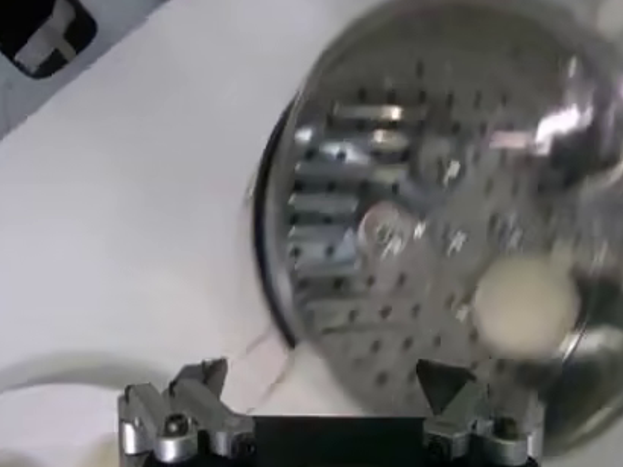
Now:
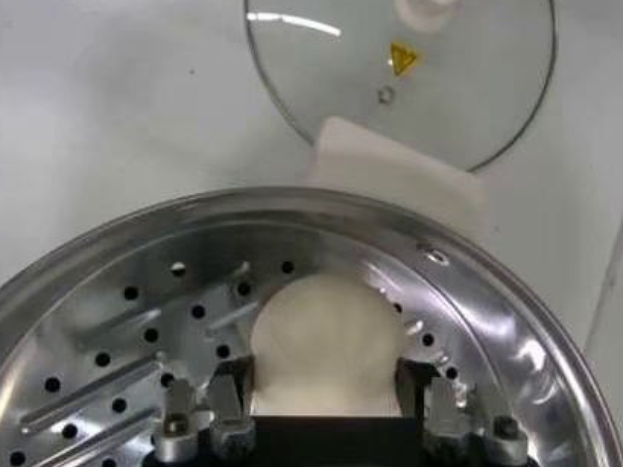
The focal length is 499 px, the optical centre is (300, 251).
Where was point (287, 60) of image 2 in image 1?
hidden
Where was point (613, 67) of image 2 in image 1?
out of view
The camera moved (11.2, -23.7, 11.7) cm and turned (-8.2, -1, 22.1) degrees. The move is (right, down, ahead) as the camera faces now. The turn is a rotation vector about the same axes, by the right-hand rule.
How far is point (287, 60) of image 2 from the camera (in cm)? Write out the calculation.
Match in image 1: hidden, so can't triangulate
Depth by eye ≈ 41.2 cm
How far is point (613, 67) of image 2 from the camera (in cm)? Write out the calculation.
Match in image 1: out of view, so can't triangulate
Depth by eye ≈ 47.4 cm
